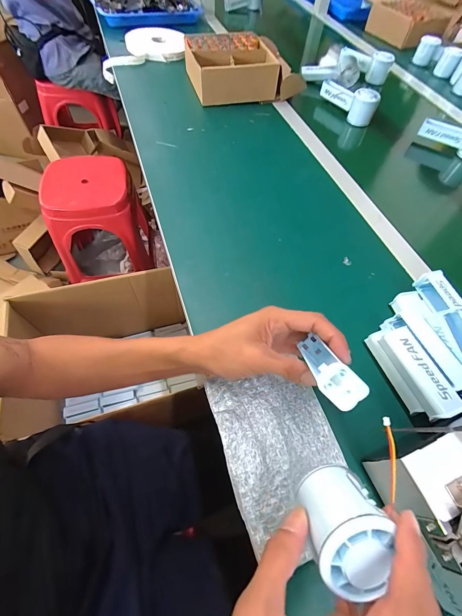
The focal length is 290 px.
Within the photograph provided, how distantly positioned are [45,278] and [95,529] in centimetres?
116.0

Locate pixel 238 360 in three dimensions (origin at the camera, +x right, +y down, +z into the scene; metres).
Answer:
(0.007, 0.050, 0.274)

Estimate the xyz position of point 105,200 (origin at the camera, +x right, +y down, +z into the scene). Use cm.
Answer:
(-39.0, -33.3, 89.0)

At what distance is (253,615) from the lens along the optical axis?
0.164 m

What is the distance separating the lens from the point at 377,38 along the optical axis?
3.319 feet

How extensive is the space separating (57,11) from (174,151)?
945mm

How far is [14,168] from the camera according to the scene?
1273 millimetres

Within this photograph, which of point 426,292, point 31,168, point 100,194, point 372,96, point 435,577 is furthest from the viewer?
point 31,168

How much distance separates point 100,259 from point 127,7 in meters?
0.866

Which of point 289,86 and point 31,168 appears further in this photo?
point 31,168

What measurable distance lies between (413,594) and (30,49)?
1729mm

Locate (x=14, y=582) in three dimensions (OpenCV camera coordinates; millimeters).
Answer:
(-198, 252, 262)

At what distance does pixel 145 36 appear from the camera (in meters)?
0.812

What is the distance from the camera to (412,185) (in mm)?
1796

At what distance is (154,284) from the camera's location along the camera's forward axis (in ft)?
2.687

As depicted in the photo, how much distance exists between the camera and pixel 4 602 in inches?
9.57

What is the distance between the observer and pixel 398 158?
1721mm

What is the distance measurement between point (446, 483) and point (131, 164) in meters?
1.510

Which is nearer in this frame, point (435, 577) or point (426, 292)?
point (435, 577)

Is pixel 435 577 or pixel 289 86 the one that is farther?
pixel 289 86

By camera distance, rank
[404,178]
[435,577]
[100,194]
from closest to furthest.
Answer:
[435,577] → [100,194] → [404,178]

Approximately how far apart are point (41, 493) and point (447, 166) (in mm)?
990

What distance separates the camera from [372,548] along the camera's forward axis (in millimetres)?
175
